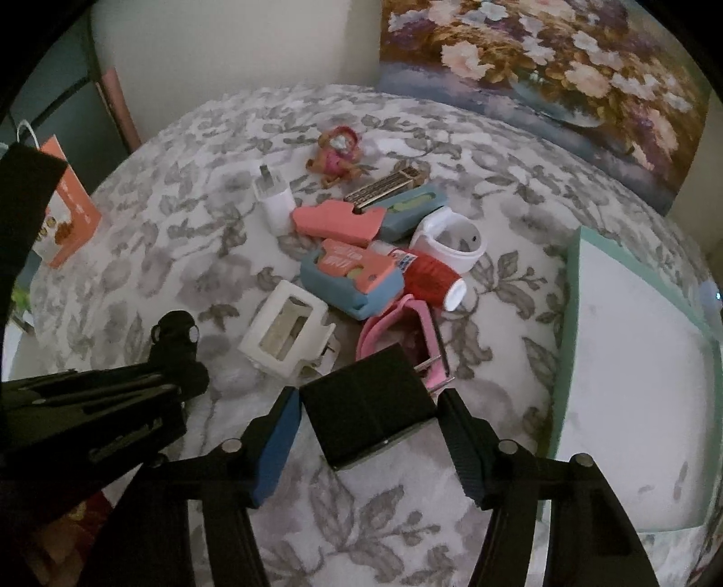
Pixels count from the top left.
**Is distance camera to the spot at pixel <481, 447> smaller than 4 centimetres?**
no

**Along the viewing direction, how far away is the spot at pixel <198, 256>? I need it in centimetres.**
around 21.4 centimetres

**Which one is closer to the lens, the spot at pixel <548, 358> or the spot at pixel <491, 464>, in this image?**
the spot at pixel <491, 464>

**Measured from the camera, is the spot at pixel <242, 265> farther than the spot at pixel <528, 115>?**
no

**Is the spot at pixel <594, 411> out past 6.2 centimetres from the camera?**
yes

